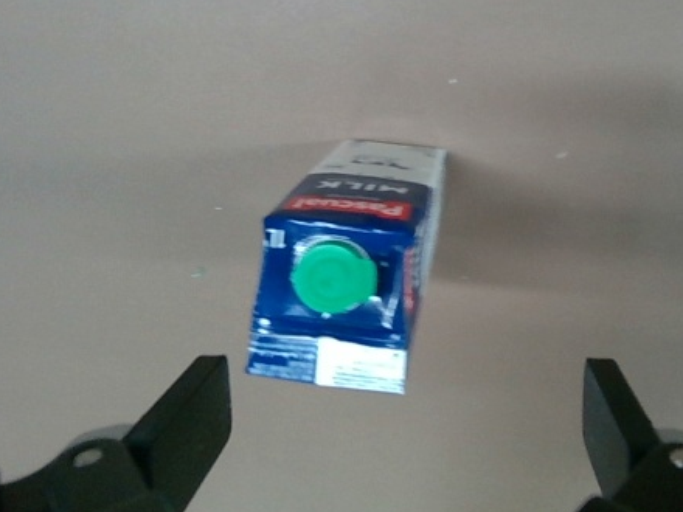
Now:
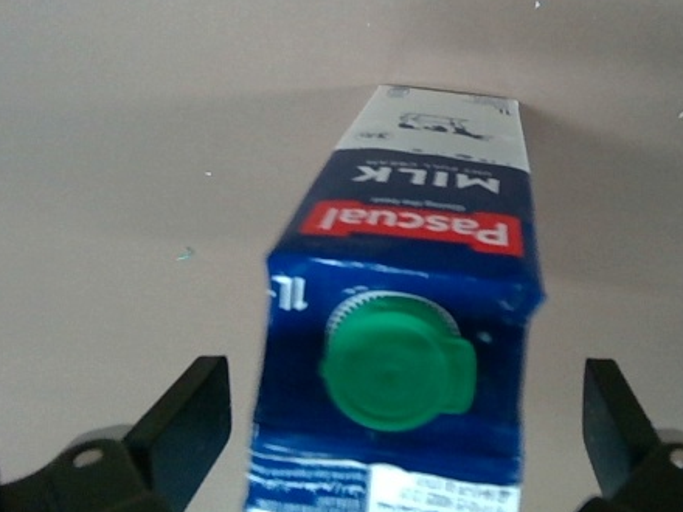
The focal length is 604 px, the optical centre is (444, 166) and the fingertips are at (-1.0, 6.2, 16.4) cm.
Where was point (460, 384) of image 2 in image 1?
[367, 287]
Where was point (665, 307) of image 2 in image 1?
[560, 303]
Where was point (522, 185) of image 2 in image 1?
[421, 191]
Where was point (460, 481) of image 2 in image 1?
[370, 347]
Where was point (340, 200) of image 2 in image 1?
[307, 195]
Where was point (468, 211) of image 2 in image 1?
[381, 201]
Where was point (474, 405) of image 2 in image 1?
[375, 301]
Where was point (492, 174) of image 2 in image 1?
[404, 185]
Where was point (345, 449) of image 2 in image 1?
[304, 329]
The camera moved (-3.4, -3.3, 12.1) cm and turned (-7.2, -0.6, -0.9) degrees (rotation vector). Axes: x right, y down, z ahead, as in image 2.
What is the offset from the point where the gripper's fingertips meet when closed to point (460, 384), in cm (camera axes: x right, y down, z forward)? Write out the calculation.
Match in image 1: (367, 287)
Lens distortion: small
With the camera's turn undone = (367, 287) rotated by (7.2, 0.6, 0.9) degrees = (373, 208)
Disparity in y = 208 - 384 = -176 px
Pixels from centre = 208 - 166 = 42 px
Depth = (focal length * move down - pixels from centre * move ahead) / disparity = (604 * (-3.3) - 42 * 12.1) / (-176) = (-1993.2 - 508.2) / (-176) = -2501.4 / (-176) = 14.2 cm
Right of the camera = (x - centre x) * depth / focal length = (460 - 444) * 14.2 / 604 = 0.4 cm
Down from the camera = (y - centre y) * depth / focal length = (384 - 166) * 14.2 / 604 = 5.1 cm
From the fingertips = (right, down, depth) - fingertips = (0.4, 5.1, 14.2) - (-1.0, 6.2, 16.4) = (1.4, -1.1, -2.2) cm
If I closed now, would that point be between the fingertips? maybe
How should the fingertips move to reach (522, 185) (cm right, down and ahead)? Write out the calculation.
Match in image 1: (421, 191)
Lens distortion: small
With the camera's turn undone = (421, 191) rotated by (7.2, 0.6, 0.9) degrees = (427, 115)
Disparity in x = 427 - 522 = -95 px
Pixels from centre = 427 - 444 = -17 px
Depth = (focal length * move right - pixels from centre * move ahead) / disparity = (604 * (-3.4) - (-17) * 12.1) / (-95) = (-2053.6 - (-205.7)) / (-95) = -1847.9 / (-95) = 19.5 cm
Right of the camera = (x - centre x) * depth / focal length = (522 - 444) * 19.5 / 604 = 2.5 cm
Down from the camera = (y - centre y) * depth / focal length = (185 - 166) * 19.5 / 604 = 0.6 cm
From the fingertips = (right, down, depth) - fingertips = (2.5, 0.6, 19.5) - (-1.0, 6.2, 16.4) = (3.5, -5.6, 3.1) cm
If I closed now, would that point be between the fingertips? no
